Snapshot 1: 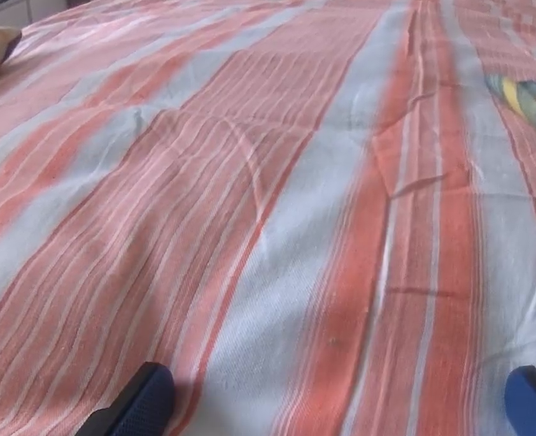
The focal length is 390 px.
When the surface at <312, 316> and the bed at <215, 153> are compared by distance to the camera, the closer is the surface at <312, 316>.
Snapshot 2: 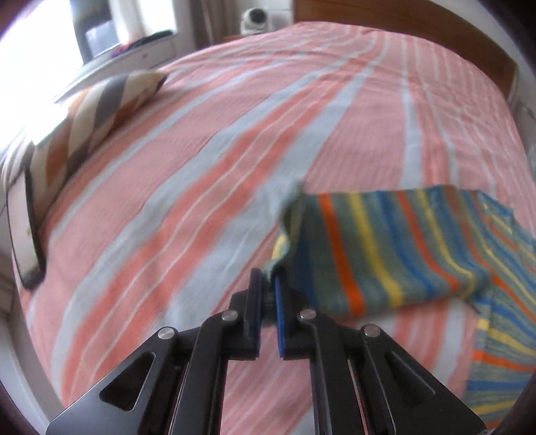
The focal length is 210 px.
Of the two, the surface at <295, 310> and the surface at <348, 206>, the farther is the surface at <348, 206>.
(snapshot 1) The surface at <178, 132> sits 19.7 cm from the camera.
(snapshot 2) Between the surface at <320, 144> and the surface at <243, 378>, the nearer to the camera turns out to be the surface at <243, 378>.
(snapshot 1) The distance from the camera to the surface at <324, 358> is 9.8 cm.
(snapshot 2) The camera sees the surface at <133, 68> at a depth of 108.5 cm.
